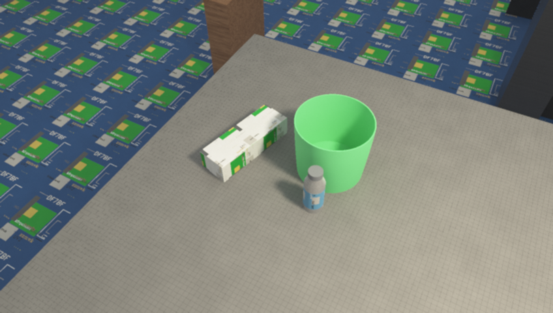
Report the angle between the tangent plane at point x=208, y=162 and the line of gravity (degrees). 1
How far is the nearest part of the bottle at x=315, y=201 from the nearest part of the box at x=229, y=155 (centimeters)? 16.2
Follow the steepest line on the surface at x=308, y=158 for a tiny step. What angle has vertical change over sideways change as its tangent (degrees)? 87
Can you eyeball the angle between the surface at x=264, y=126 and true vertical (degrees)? 90
